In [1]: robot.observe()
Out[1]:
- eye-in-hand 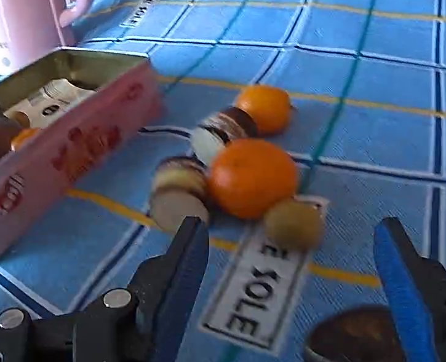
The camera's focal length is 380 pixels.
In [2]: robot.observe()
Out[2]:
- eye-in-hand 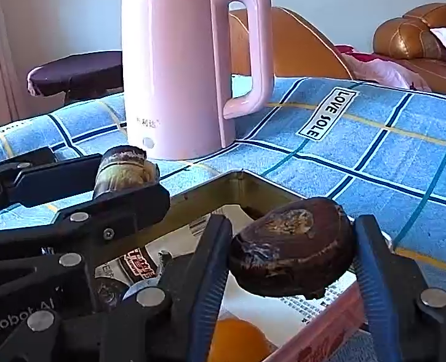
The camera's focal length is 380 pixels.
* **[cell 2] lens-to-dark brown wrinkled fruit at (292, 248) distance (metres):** 0.11
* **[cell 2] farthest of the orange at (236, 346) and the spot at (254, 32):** spot at (254, 32)
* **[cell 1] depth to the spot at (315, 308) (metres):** 0.16
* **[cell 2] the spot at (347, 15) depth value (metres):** 2.27
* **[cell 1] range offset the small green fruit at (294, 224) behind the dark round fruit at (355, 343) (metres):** 0.06
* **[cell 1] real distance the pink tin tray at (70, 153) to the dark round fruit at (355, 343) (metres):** 0.21
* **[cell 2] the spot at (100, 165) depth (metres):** 0.19
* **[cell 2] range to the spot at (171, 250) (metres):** 0.29
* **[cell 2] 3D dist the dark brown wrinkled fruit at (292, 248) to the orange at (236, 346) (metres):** 0.10
